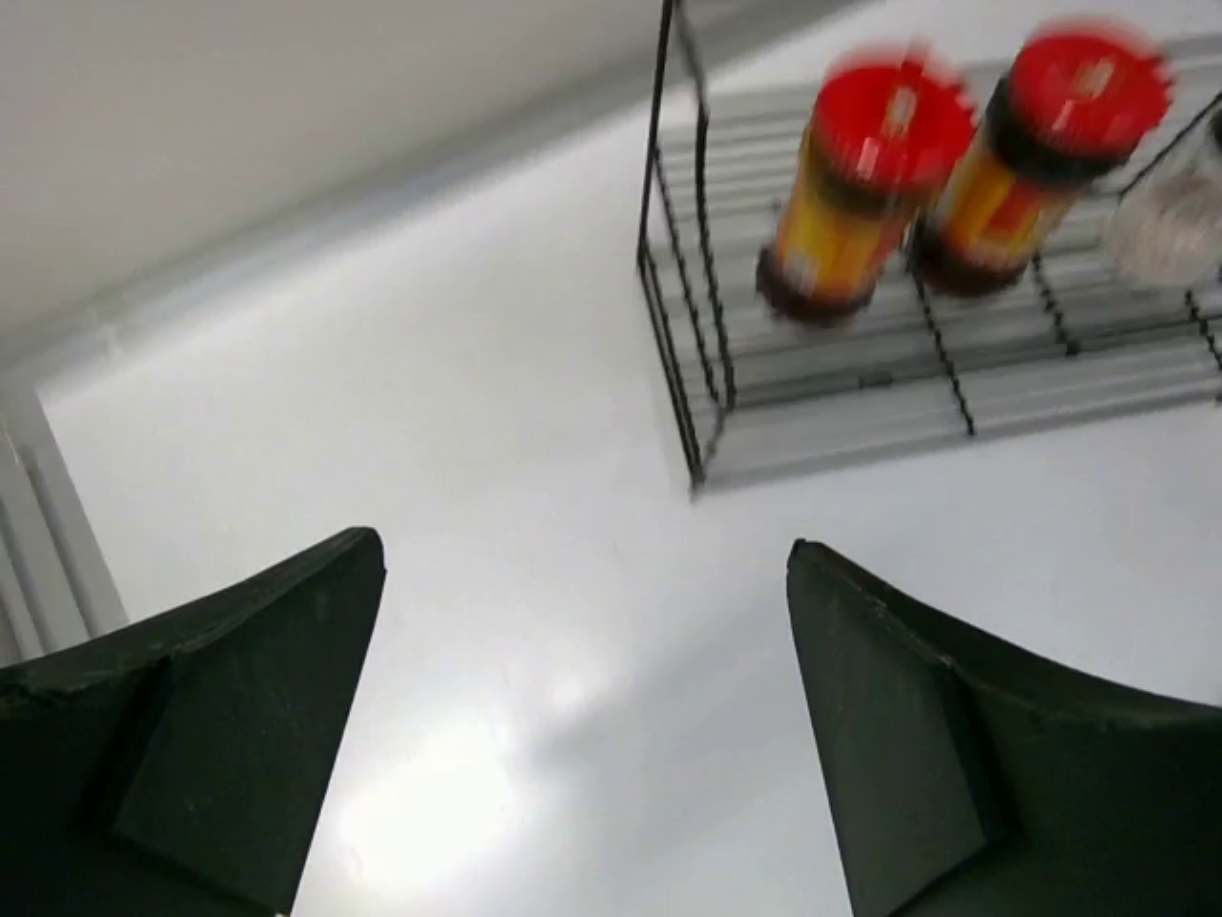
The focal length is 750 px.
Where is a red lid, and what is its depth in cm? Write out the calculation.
Pixel: (1089, 81)
Opposite edges: (1011, 87), (1169, 87)
Span in pixels = 1169 - 1011 = 158 px
Physical span ≈ 6.5 cm
Distance = focal length * physical span / span in pixels = 750 * 6.5 / 158 = 30.9 cm
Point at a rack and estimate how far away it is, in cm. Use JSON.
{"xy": [774, 396], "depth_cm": 57.5}
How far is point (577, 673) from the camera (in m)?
0.504
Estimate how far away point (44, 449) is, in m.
0.563
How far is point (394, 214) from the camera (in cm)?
63.5
